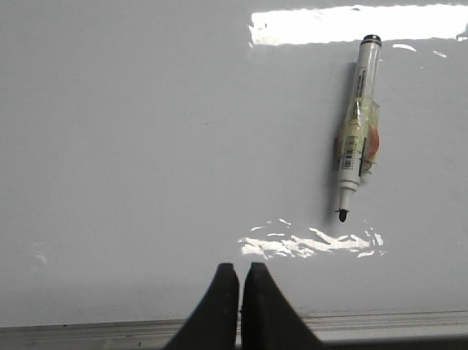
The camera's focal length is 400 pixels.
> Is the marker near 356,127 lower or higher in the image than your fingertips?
higher
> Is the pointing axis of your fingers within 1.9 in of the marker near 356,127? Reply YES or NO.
NO
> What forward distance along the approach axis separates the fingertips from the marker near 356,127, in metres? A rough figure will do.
0.17 m
